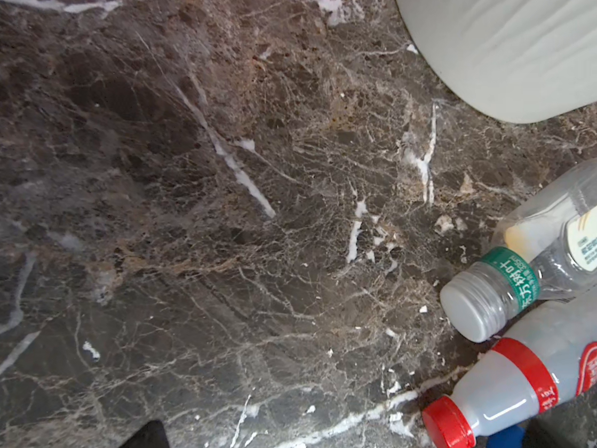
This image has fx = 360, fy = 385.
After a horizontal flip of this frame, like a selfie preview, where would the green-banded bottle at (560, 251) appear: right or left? left
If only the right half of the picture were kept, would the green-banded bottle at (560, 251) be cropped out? no
